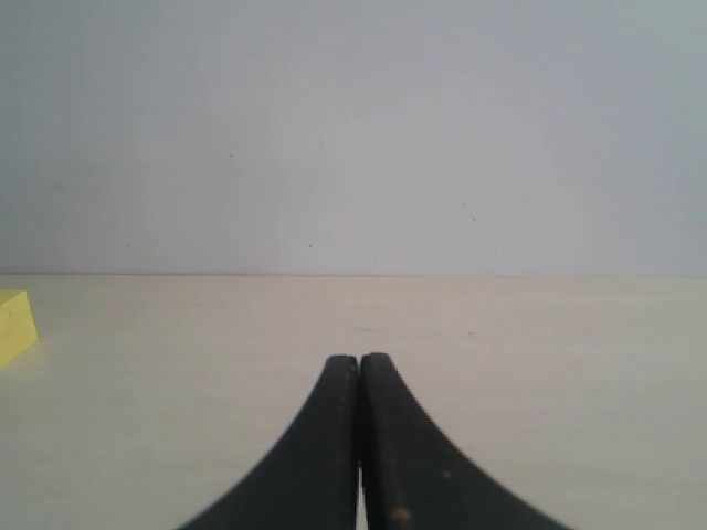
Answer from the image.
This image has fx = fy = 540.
Operator: Estimate depth: the point at (304, 239). I need it in centimetres. Format: JSON
Robot: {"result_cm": 69.2}
Operator: Is the point at (518, 330) nearer to the camera than the point at (165, 413), or the other way round? Format: JSON
Robot: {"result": "point at (165, 413)"}
Operator: Distance between the point at (694, 115) and the point at (41, 417) please
I need it in centimetres. Format: JSON
Robot: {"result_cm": 71.6}
Operator: Checking: how far is the point at (206, 431) from my camera right now (centimetres)? Format: JSON
Robot: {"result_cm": 40.9}
Operator: what's the real distance the point at (252, 369) to the point at (304, 239)
I need it in centimetres. Format: JSON
Robot: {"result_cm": 23.5}
Operator: Tell me the distance between the point at (206, 431) and the point at (518, 330). I need it in centimetres. Format: JSON
Robot: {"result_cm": 31.8}
